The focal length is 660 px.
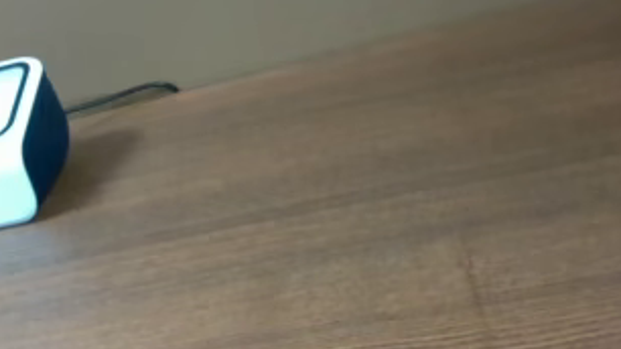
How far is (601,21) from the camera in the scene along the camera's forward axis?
0.531 m

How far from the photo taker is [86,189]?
1.652 ft

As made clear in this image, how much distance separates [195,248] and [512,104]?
0.236 meters

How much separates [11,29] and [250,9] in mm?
218

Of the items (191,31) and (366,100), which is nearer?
(366,100)

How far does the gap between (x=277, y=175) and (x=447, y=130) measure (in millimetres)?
120

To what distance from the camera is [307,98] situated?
541 mm

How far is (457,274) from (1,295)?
0.285 metres

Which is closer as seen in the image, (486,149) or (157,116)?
(486,149)

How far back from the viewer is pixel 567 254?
1.090 feet

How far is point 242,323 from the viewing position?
34.2cm

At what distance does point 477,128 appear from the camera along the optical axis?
0.444m

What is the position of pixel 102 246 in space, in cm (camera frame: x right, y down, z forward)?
(-13.9, 4.8, 43.1)

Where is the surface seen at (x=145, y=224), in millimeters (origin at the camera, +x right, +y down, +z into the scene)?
(-113, 34, 442)

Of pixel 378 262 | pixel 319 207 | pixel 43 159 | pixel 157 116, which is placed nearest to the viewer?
pixel 378 262

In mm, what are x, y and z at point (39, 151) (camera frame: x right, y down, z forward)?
(-205, -18, 484)

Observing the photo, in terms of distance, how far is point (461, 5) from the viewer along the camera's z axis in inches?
23.24

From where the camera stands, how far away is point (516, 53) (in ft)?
1.704

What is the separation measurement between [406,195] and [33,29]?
38.2 centimetres

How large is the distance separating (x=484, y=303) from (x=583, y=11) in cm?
34.0

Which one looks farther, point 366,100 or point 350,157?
point 366,100

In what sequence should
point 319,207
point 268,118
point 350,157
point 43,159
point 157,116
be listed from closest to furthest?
point 319,207, point 350,157, point 43,159, point 268,118, point 157,116

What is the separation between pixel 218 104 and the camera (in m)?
0.575
